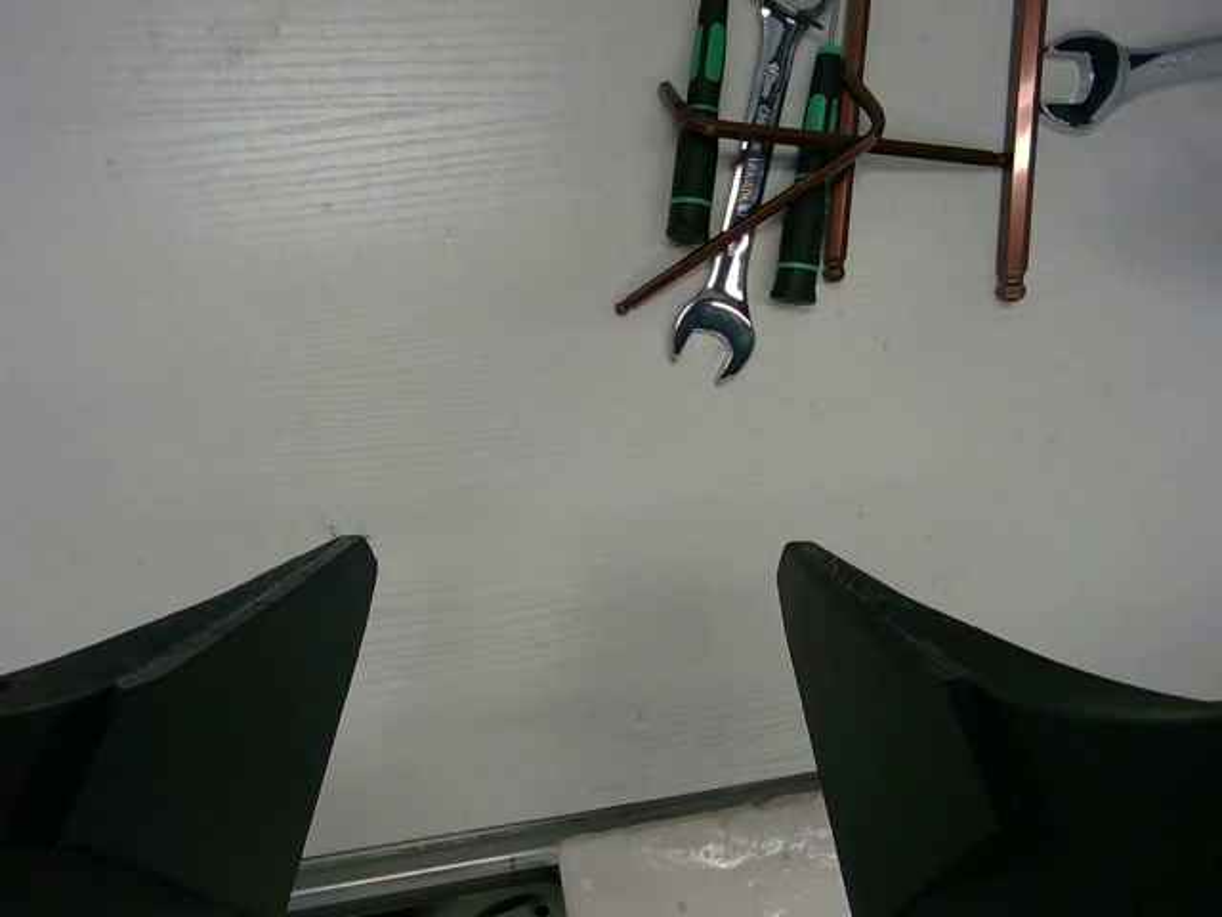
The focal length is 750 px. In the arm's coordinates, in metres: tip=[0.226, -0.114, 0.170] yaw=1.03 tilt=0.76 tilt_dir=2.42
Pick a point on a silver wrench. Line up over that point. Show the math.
Silver wrench: pixel (718, 314)
Where the gripper would land: (529, 459)
Gap right in the picture: about 0.076 m
Gap up in the picture: about 0.058 m
Picture right, in the arm's axes = (cos(yaw), sin(yaw)) = (cos(1.03), sin(1.03)) = (0.515, 0.857)
Picture up, in the arm's axes = (-sin(yaw), cos(yaw)) = (-0.857, 0.515)
Move = gap right * picture right + gap up * picture up = 0.076 * (0.515, 0.857) + 0.058 * (-0.857, 0.515) = (-0.011, 0.095) m
Goal = tip + move = (0.226, -0.114) + (-0.011, 0.095) = (0.215, -0.019) m
Length of the move = sqrt((-0.011)^2 + 0.095^2) = 0.096 m
Lined up before the move (within 0.02 m)? 0.096 >= 0.02, so no
